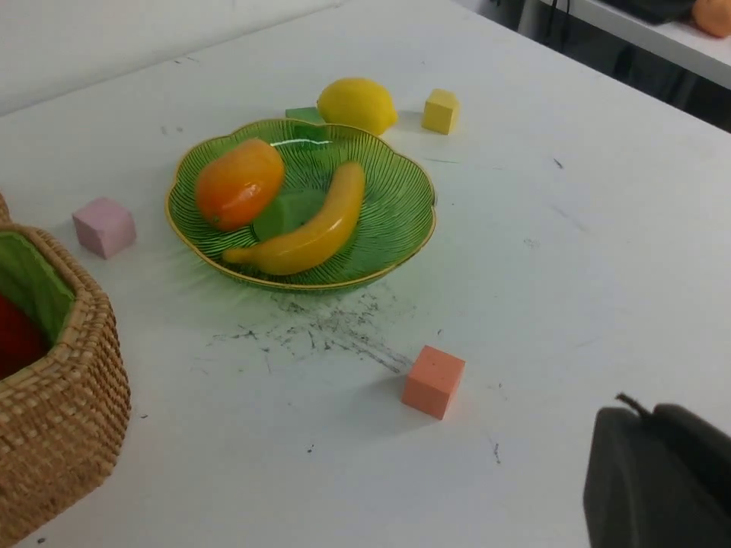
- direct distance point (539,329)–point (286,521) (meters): 0.29
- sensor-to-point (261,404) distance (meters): 0.53
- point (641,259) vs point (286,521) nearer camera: point (286,521)
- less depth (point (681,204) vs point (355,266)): point (355,266)
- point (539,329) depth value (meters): 0.62
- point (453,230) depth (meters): 0.71
